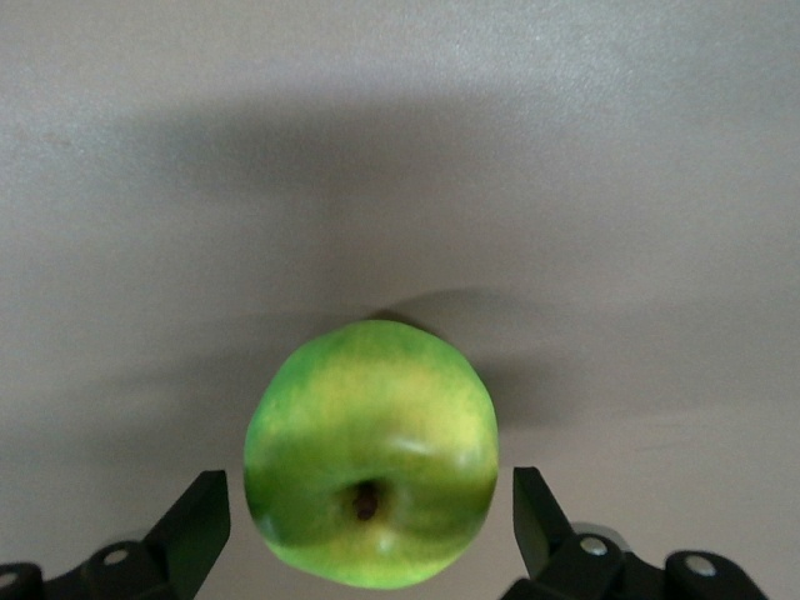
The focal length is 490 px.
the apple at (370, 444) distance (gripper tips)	44 millimeters
